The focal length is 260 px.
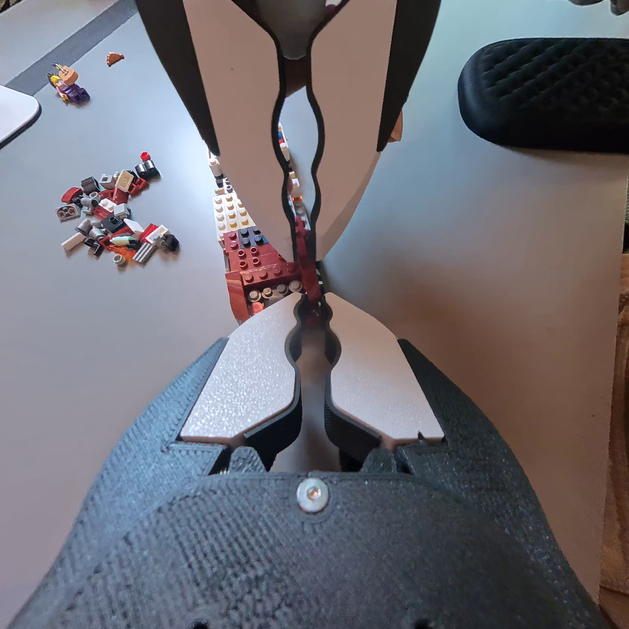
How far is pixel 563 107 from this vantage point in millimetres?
207

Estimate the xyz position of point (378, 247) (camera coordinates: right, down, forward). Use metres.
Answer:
(0.047, -0.049, 0.192)

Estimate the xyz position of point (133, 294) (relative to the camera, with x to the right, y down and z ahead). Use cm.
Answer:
(-12.9, -1.4, 18.8)

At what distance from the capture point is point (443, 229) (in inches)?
7.67

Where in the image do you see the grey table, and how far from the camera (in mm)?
(459, 306), 172 mm

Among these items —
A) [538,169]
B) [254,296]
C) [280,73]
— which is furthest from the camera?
[538,169]

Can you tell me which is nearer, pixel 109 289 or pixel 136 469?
pixel 136 469

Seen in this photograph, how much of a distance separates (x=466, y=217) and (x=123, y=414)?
26.6cm

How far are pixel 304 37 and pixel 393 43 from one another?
0.039 m

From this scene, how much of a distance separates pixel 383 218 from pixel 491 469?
0.180 m

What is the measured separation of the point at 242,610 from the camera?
1.48 inches

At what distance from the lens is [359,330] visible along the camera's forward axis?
3.92 inches

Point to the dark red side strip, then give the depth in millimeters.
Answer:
[308, 272], 145 millimeters

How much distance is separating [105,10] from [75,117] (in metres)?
0.223

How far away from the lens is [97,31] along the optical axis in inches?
13.04

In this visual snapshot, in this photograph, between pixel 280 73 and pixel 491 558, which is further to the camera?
pixel 280 73

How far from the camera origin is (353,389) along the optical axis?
0.076 metres

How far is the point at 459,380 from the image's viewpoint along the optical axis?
155 mm

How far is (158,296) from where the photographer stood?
0.186m
